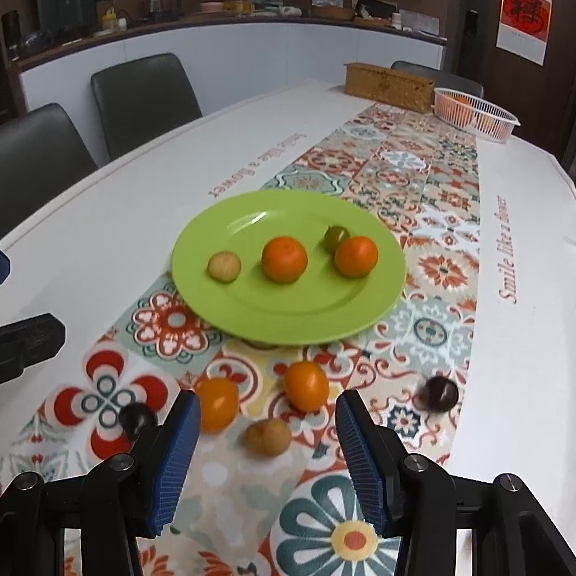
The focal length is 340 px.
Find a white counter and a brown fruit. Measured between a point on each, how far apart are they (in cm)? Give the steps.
White counter: pixel (264, 47), depth ≈ 140.8 cm
Brown fruit: pixel (267, 438), depth ≈ 19.3 cm
Offset in the image plane ≈ 145.1 cm
Depth offset = 140.8 − 19.3 = 121.5 cm
Straight-line distance = √(offset in the image plane² + depth offset²) = √(145.1² + 121.5²) = 189.3 cm
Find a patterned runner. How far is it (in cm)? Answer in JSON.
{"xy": [335, 532], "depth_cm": 17.1}
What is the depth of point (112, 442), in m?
0.21
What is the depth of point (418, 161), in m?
0.52
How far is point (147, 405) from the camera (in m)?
0.23
